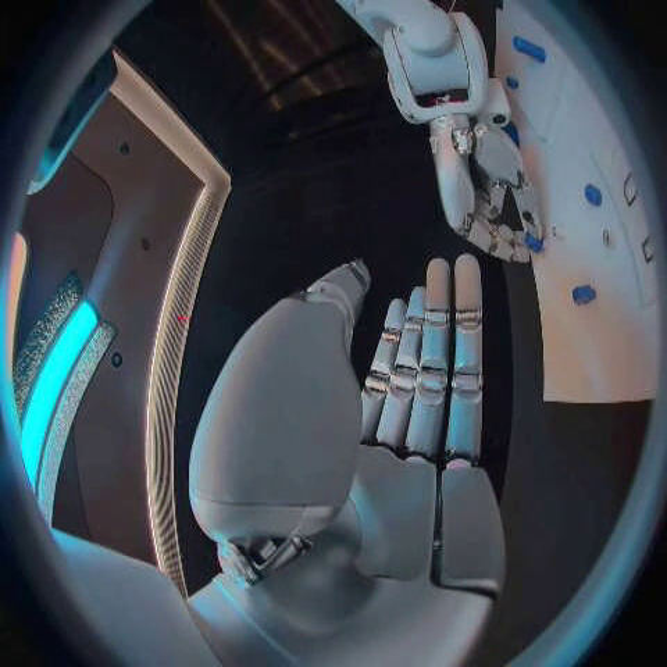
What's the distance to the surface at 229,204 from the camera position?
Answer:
45.8 inches from the camera.
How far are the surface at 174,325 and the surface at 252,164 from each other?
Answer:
About 46.6 inches, straight-line.
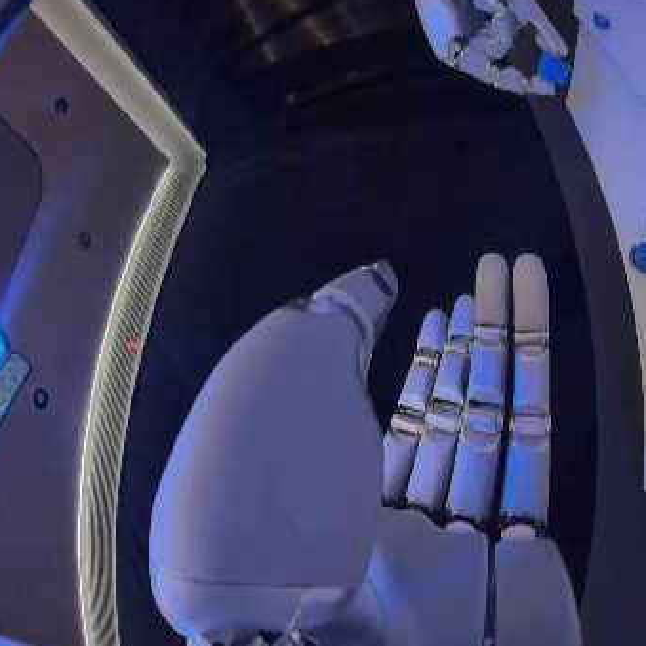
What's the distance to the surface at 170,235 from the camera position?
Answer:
48.1 inches from the camera.
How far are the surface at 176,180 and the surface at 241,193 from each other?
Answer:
About 21.0 inches, straight-line.
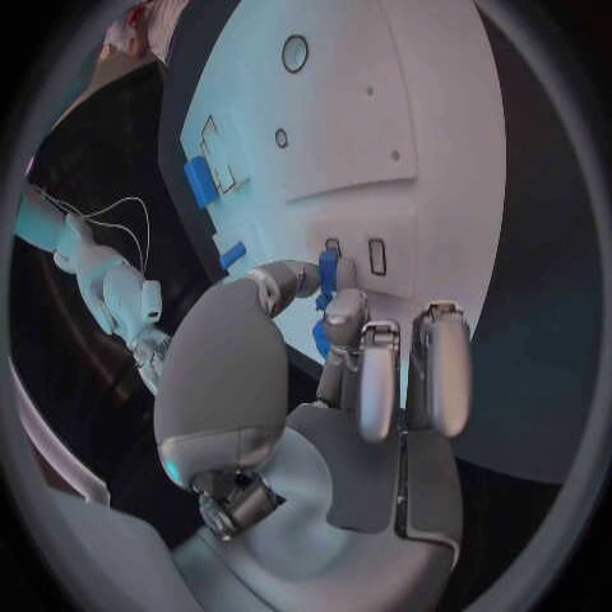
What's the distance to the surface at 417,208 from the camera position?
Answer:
3.4 inches from the camera.
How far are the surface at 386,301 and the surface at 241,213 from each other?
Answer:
About 7.6 inches, straight-line.
